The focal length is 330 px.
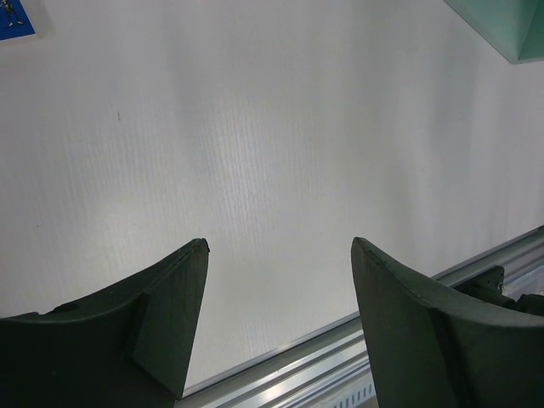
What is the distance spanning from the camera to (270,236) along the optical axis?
350 millimetres

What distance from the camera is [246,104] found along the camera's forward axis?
0.996 ft

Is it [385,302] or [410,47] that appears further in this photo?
[410,47]

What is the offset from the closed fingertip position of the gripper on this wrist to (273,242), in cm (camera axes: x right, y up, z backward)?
(-0.4, -2.1, -20.3)

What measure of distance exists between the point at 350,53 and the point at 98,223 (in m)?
0.29

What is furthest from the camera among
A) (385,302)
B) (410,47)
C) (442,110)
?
(442,110)

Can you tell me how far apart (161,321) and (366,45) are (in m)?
0.35

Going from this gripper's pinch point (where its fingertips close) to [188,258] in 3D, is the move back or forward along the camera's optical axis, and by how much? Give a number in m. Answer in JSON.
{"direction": "back", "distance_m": 0.031}

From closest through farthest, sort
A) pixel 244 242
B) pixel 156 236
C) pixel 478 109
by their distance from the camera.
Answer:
pixel 156 236
pixel 244 242
pixel 478 109

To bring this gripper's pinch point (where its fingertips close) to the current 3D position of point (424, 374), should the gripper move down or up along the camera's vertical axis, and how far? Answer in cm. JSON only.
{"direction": "down", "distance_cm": 1.8}

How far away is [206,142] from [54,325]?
25.5 centimetres

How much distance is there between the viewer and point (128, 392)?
0.249ft

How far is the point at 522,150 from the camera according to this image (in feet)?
1.83

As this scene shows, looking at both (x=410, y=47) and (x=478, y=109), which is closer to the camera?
(x=410, y=47)

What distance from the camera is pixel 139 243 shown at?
0.936ft

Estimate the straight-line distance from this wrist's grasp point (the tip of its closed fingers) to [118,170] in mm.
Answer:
177

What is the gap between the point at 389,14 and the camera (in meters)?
0.36

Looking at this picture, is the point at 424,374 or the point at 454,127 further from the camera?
the point at 454,127

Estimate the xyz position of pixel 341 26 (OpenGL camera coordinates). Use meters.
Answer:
(0.065, 0.180, -0.333)

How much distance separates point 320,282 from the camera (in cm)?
40.0

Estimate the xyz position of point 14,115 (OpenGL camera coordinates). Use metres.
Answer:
(-0.179, 0.061, -0.225)

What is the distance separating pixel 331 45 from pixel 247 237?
21.1 cm

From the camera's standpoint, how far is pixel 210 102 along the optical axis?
0.29 metres

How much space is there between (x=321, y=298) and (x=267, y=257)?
10.4 centimetres

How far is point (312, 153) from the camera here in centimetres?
35.0

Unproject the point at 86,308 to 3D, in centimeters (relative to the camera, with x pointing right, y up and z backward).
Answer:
(-4.2, -2.3, -7.3)

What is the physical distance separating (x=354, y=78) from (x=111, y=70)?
237 mm
